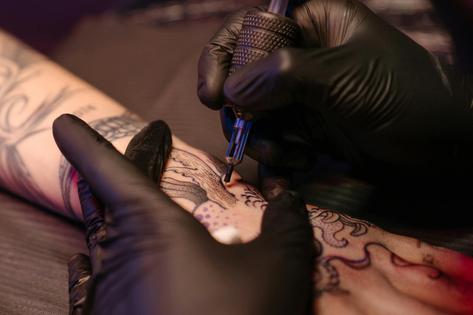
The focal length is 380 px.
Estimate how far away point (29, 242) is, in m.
0.226
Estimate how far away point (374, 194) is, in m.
0.235
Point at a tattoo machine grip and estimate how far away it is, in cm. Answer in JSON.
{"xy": [253, 49], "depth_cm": 17.1}
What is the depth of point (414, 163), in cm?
20.8
